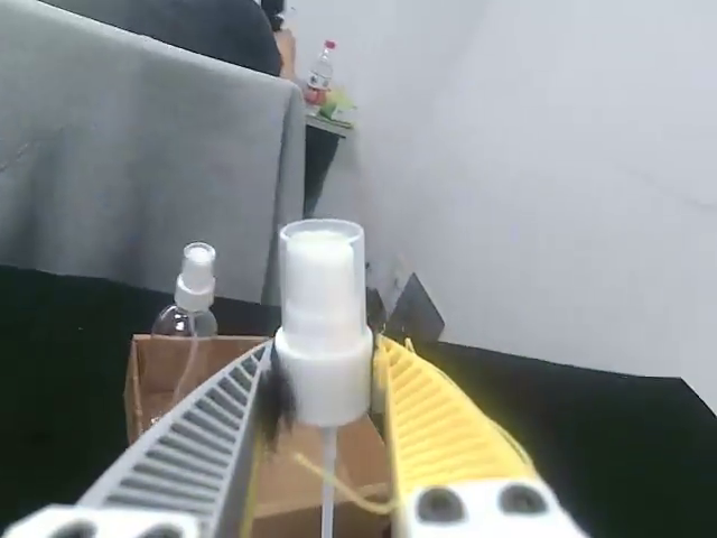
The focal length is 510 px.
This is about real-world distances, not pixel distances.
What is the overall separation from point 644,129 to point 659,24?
214mm

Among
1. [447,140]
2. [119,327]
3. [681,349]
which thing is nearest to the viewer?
[119,327]

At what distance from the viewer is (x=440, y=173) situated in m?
1.557

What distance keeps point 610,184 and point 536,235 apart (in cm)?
19.3

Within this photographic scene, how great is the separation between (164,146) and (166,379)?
355mm

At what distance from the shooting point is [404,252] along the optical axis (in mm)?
1654

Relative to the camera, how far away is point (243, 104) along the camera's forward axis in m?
0.647

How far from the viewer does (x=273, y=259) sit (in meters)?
0.745

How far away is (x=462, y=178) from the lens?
4.793 ft

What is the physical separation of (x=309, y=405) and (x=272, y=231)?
0.618 m

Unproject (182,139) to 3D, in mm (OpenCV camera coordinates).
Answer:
(-204, -154, 638)

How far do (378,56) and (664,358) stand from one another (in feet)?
5.051

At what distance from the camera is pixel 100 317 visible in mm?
454

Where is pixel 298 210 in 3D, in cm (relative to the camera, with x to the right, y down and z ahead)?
(-6.9, -7.8, 75.1)

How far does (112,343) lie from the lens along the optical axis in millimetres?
431

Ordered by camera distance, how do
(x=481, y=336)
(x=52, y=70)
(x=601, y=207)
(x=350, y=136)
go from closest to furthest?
1. (x=52, y=70)
2. (x=601, y=207)
3. (x=481, y=336)
4. (x=350, y=136)

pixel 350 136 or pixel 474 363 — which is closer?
pixel 474 363

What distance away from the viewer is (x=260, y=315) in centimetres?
54.4

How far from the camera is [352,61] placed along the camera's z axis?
86.51 inches

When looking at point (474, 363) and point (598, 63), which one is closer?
point (474, 363)

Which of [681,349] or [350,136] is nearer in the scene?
[681,349]

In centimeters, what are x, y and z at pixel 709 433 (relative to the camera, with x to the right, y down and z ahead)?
(49.2, 23.0, 68.5)

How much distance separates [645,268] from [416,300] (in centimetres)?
69.1
